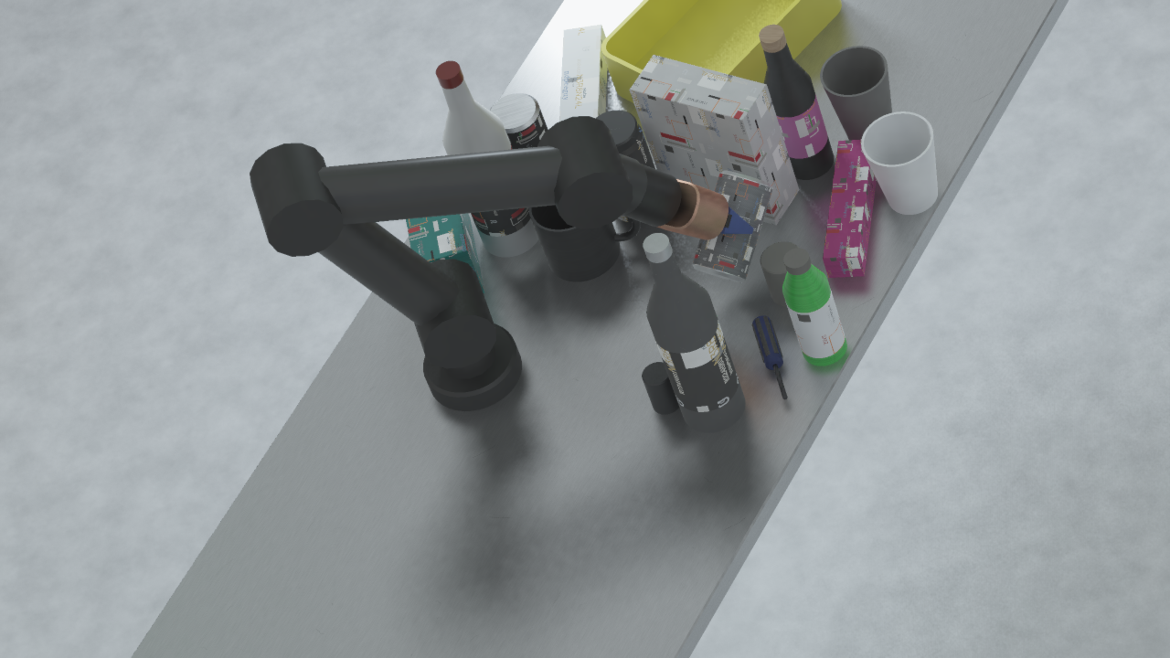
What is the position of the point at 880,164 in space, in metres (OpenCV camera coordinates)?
(0.350, -0.195, 4.951)

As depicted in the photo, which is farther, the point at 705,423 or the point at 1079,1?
the point at 1079,1

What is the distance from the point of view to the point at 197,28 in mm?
6831

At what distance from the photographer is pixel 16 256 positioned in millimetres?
6600

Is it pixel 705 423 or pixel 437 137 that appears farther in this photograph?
pixel 437 137

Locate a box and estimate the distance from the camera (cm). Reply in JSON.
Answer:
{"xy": [713, 128], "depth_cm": 497.3}

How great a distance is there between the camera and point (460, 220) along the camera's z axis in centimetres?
508.7

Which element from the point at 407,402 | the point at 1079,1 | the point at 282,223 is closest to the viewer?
the point at 282,223

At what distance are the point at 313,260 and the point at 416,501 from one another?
155.4 cm

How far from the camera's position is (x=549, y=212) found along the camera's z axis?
16.744 ft

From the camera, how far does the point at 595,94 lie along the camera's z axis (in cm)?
523.2

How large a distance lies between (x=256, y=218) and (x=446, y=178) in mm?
1829

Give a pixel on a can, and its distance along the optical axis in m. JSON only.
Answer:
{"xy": [735, 248], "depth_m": 4.938}

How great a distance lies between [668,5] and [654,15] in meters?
0.026

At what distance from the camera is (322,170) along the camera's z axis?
15.535 feet

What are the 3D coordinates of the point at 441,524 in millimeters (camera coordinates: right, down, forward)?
(-168, 229, 4901)

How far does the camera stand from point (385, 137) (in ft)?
21.554

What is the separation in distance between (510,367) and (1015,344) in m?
1.235

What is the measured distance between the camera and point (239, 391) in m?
6.304
